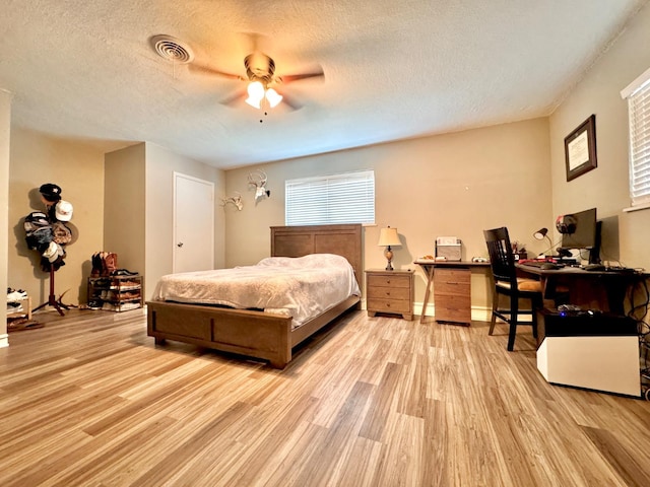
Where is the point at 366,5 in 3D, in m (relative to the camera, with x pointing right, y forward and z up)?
(0.27, 1.69, 1.55)

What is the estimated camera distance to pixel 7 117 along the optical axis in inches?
99.6

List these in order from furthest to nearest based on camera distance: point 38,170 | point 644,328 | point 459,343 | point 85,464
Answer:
point 38,170 > point 459,343 > point 644,328 > point 85,464

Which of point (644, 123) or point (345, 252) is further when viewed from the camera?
point (345, 252)

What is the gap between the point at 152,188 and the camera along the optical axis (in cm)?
399

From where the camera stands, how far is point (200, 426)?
4.48 feet

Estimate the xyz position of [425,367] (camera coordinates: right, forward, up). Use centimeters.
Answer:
(78, 203, -97)

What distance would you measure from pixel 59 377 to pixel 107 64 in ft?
8.26

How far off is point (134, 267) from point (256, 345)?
3133mm

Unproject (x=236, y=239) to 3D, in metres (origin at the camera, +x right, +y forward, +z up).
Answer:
(-1.77, 5.16, 0.07)

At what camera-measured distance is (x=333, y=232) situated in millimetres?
4094

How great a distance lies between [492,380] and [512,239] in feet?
6.99

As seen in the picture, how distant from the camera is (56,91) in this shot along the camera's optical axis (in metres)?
2.60

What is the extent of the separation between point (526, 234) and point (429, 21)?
2.67 metres

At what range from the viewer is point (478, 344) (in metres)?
2.49

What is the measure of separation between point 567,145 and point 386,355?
288 centimetres

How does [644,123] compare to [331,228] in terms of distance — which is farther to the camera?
[331,228]

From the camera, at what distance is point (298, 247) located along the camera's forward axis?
434 cm

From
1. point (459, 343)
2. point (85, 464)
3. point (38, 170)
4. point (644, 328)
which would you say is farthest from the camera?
point (38, 170)

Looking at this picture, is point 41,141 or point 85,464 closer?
point 85,464

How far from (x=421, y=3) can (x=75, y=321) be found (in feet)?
16.1

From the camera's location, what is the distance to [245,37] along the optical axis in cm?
192

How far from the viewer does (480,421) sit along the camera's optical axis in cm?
139
